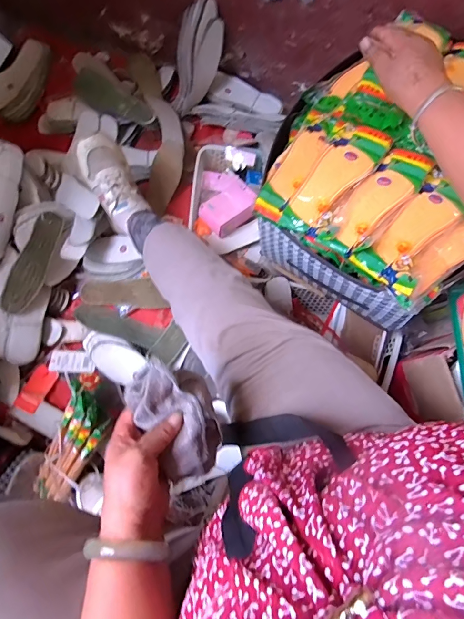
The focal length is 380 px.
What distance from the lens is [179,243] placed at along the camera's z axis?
62.0 cm

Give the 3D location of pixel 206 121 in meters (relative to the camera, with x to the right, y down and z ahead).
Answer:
(-0.062, -0.458, 0.922)

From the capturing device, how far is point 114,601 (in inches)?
11.72

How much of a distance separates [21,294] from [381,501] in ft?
2.483

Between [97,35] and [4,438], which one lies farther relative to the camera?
[97,35]

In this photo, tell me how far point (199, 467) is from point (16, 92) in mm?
1033

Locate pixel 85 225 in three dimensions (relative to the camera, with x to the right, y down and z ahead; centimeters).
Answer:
(-31.3, -18.0, 81.0)

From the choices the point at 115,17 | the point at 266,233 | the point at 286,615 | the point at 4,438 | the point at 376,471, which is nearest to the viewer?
the point at 286,615

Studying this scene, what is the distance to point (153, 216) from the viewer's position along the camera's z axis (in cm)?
74.4

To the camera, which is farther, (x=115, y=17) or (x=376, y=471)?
(x=115, y=17)

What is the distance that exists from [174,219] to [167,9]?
0.481m

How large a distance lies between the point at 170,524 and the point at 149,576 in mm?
453

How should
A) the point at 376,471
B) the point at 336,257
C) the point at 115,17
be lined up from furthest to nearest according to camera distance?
the point at 115,17, the point at 336,257, the point at 376,471

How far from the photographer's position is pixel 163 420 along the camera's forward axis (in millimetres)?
389

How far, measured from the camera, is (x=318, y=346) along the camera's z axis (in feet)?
1.619

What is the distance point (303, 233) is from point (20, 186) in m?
0.641

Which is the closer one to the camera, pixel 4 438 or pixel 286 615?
pixel 286 615

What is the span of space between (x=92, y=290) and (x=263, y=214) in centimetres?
46.5

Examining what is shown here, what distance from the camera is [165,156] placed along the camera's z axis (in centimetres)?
86.8

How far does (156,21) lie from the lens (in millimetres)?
917

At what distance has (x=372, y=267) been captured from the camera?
489 millimetres

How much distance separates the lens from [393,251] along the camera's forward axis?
49.1cm

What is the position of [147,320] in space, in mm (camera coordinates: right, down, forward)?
(-185, 23, 827)
